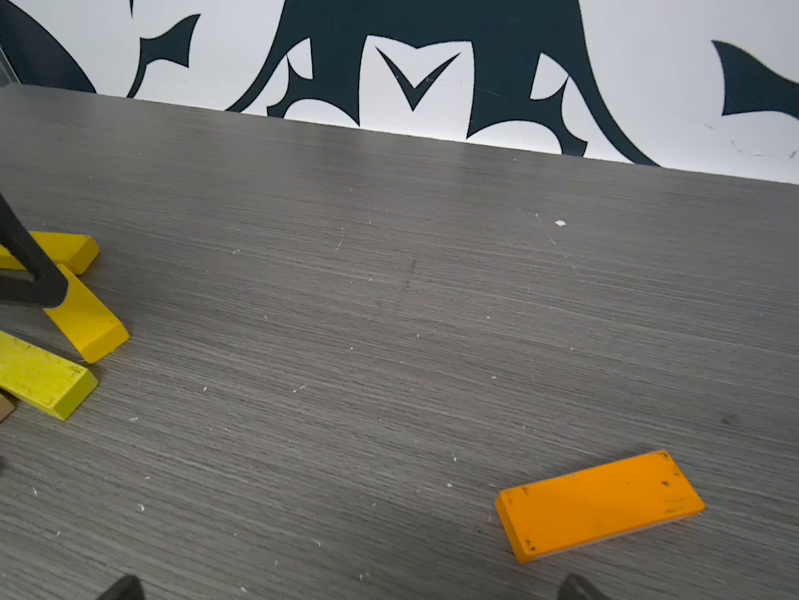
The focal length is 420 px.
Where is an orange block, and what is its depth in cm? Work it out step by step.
Position in the image: (566, 511)
Endpoints: (505, 529), (685, 478)
Size in the image = sqrt((685 - 505)^2 + (529 - 478)^2) = 187 px
Physical size: about 9.0 cm
Distance from the camera = focal length * physical size / size in the image = 420 * 9.0 / 187 = 20.2 cm
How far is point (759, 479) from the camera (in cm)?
20.9
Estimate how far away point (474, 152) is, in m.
0.432
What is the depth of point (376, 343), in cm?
27.5
